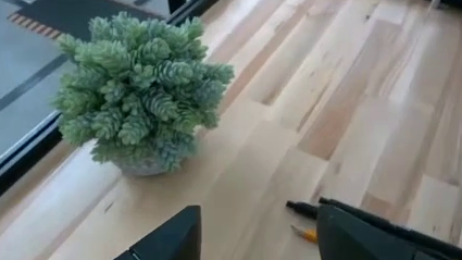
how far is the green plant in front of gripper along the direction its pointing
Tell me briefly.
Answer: 185 mm from the fingertips.
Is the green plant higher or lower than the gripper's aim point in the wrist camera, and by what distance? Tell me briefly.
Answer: Looks like 12 mm up.
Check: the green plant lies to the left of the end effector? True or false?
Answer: true
